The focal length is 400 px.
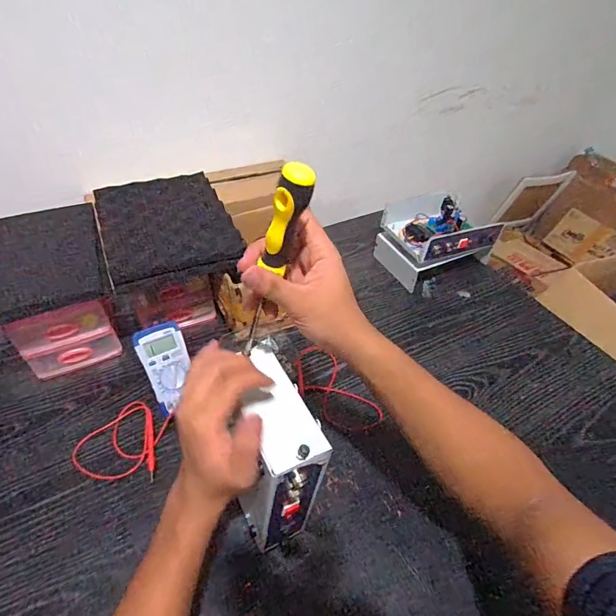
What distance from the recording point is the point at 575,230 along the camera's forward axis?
1553mm

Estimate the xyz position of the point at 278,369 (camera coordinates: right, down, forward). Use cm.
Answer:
(-3.2, 6.6, 42.6)

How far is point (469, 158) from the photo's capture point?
2027 millimetres

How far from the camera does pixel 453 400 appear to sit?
39.3 centimetres

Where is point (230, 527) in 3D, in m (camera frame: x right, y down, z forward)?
(-0.093, 0.262, 0.473)

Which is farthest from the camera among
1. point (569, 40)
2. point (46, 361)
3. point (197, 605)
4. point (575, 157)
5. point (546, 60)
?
point (575, 157)

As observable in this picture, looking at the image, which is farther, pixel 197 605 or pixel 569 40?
pixel 569 40

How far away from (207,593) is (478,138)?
208.3cm

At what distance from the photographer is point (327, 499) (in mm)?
521

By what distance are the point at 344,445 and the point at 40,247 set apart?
1.768 ft

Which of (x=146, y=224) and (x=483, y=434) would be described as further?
(x=146, y=224)

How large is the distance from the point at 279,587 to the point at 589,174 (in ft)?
6.343

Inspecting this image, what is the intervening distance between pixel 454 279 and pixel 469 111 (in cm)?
140.3

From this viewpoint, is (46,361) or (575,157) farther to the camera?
(575,157)

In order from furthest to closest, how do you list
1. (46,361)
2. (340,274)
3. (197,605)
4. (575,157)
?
(575,157) > (46,361) > (197,605) > (340,274)

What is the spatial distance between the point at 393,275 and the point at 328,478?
0.449 metres

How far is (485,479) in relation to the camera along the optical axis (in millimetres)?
364

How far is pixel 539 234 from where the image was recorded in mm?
1742

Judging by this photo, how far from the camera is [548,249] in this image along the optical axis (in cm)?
161.5

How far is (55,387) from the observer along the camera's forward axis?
631mm

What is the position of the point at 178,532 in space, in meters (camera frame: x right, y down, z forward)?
(-0.113, 0.196, 0.345)

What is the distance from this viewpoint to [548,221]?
1.723 metres

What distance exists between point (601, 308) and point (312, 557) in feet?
2.592
